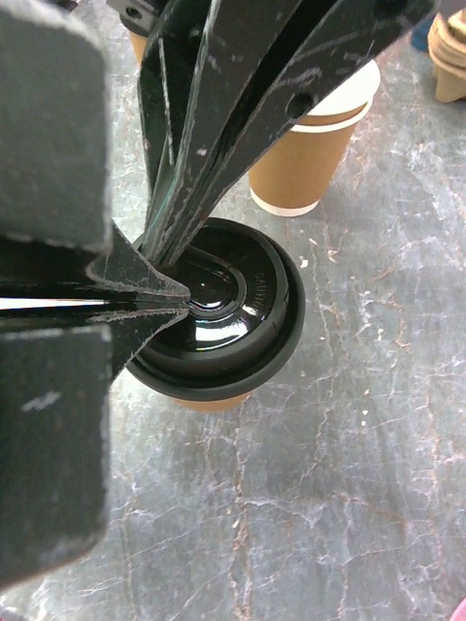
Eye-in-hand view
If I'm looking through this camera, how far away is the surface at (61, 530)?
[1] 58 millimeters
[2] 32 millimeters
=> 2
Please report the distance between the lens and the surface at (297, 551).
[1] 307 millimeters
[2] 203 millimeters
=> 2
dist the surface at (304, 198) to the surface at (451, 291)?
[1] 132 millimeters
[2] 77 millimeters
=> 1
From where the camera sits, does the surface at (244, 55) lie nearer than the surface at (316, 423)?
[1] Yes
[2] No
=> 1
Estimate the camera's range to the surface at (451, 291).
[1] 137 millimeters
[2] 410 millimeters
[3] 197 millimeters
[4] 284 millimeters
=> 4
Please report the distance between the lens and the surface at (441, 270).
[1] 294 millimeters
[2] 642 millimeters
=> 1
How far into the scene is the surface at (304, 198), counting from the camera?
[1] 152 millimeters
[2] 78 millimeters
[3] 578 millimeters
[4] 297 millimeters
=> 4
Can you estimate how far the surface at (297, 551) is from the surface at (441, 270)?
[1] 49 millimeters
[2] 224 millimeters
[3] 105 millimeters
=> 2
